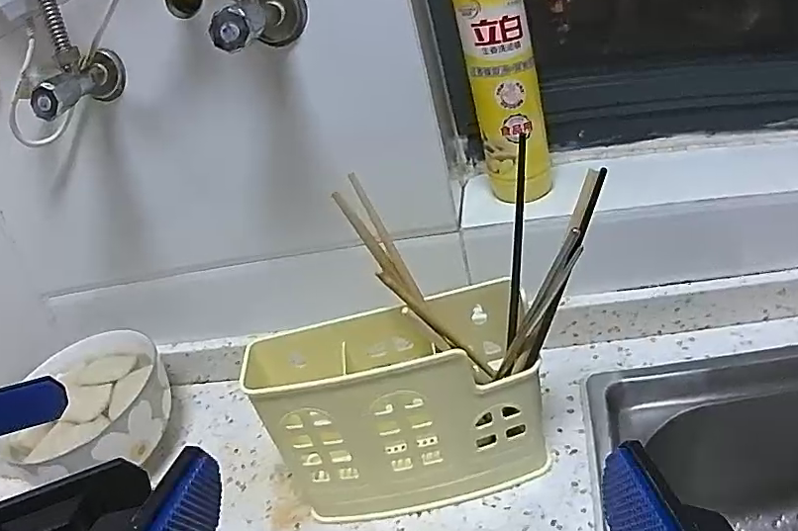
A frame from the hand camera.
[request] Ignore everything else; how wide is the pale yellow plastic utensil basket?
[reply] Approximately 18.5cm
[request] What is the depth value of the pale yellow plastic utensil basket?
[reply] Approximately 40.1cm
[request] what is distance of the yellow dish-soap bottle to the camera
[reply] Approximately 44.4cm
